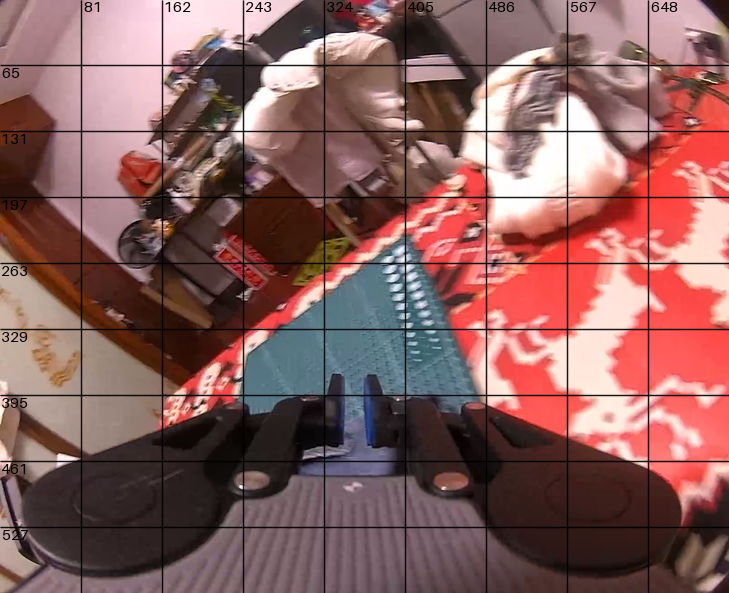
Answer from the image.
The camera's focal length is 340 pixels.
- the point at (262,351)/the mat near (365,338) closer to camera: mat near (365,338)
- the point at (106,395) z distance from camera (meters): 1.31
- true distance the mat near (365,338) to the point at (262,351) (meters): 0.20
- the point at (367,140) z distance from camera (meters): 0.90
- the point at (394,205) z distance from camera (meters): 1.56
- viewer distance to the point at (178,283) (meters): 2.43
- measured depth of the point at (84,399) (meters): 1.19
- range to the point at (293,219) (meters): 1.82
